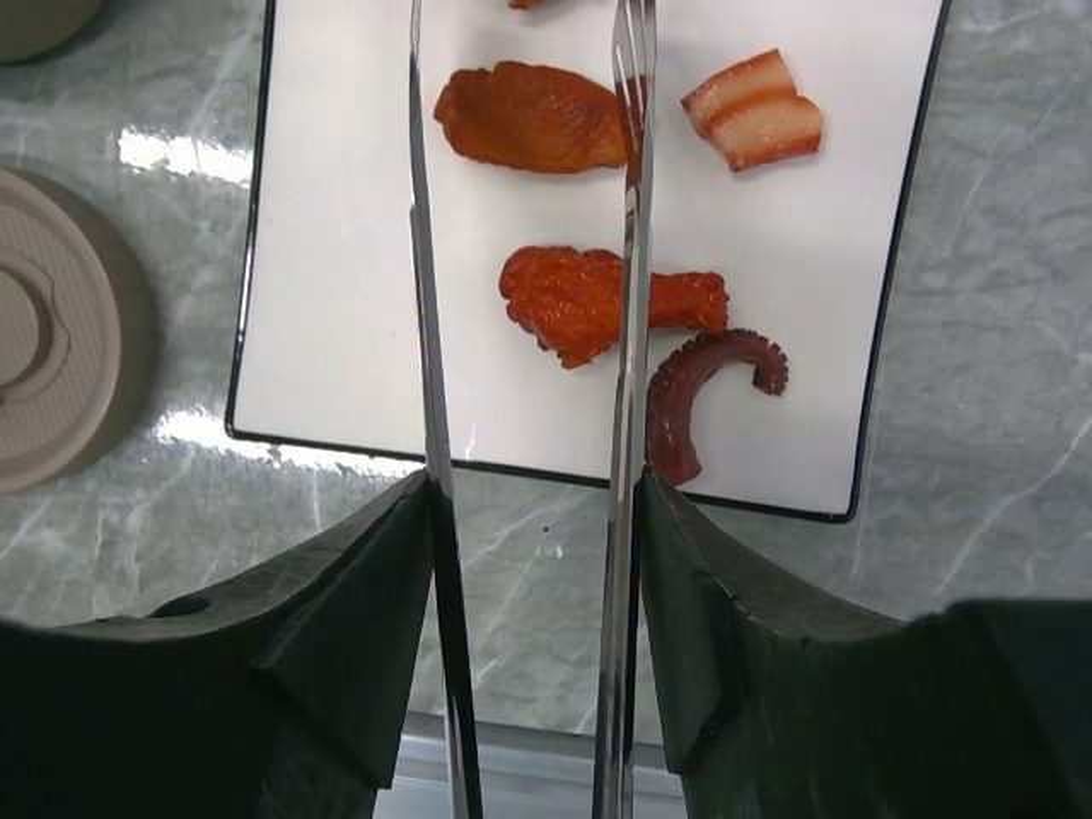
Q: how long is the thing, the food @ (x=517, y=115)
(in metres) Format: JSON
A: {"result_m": 0.059}
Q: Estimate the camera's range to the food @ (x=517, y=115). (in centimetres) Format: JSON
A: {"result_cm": 21.1}
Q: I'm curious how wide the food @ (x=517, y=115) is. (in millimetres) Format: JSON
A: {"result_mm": 32}
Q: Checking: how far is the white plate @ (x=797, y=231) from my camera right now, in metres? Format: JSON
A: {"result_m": 0.224}
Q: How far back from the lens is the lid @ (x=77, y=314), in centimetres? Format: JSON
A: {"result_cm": 22.8}
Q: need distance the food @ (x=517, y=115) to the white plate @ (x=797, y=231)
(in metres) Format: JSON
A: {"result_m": 0.100}
